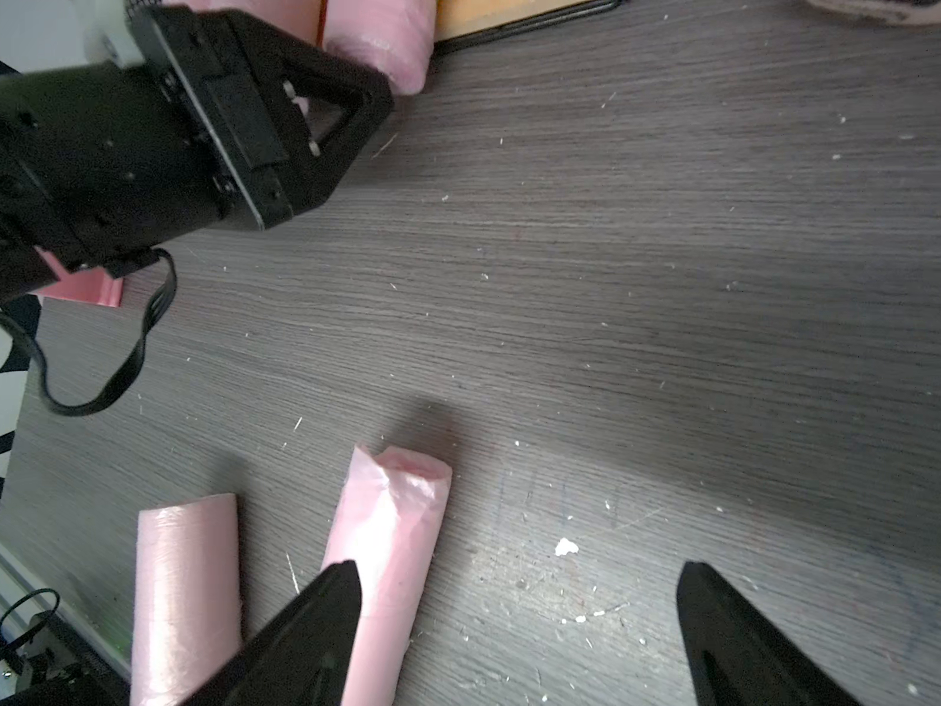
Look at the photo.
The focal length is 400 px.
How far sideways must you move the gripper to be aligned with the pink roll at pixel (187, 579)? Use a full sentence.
The lateral move that lines the hand up with the pink roll at pixel (187, 579) is 7.9 in left.
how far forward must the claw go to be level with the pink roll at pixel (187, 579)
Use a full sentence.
The axial distance from the jaws to the pink roll at pixel (187, 579) is 3.5 in.
